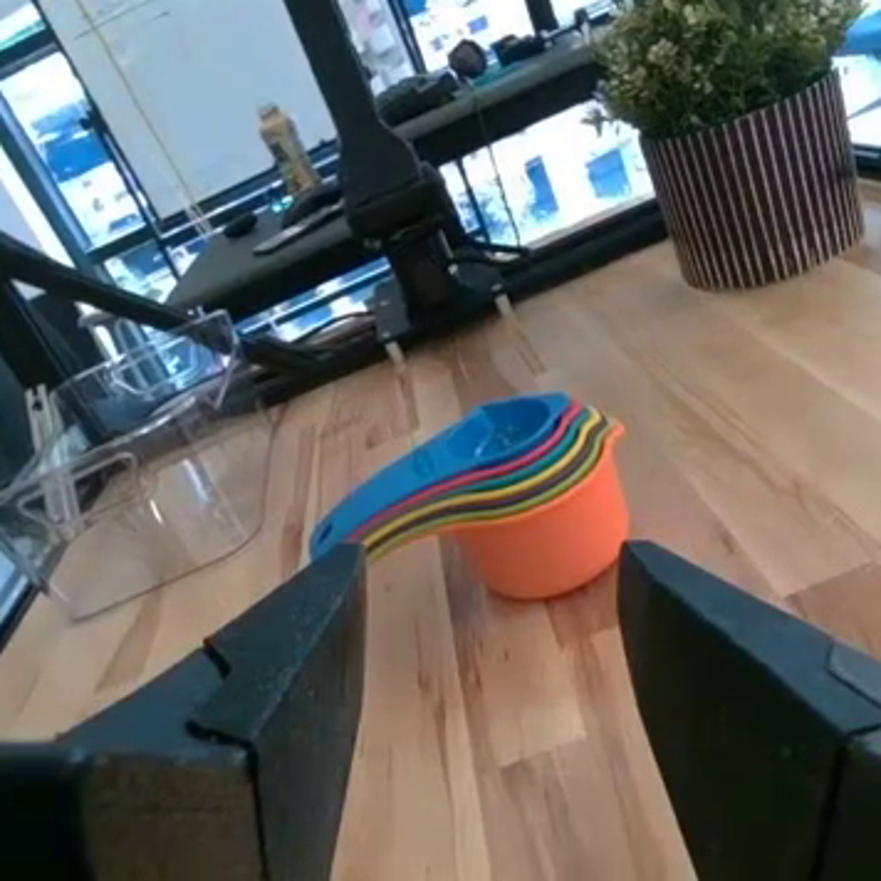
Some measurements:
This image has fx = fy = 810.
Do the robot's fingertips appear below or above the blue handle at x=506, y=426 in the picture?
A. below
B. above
A.
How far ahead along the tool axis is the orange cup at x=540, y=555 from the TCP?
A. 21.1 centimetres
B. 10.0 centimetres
A.
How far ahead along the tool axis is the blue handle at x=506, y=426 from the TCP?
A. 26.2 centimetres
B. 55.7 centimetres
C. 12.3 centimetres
A.
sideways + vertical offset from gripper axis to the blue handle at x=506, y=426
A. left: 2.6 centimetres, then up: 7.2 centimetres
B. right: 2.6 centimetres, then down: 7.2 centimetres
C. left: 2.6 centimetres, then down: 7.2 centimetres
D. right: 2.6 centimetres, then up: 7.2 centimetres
B.
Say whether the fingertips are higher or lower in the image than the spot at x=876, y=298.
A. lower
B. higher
A.
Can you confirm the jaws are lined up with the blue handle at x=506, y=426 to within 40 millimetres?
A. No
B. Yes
A.
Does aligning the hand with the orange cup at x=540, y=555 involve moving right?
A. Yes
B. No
A.
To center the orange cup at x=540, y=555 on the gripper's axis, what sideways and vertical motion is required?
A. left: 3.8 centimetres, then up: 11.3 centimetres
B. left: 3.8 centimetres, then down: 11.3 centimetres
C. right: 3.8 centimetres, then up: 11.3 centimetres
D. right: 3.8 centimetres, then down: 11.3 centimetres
D.
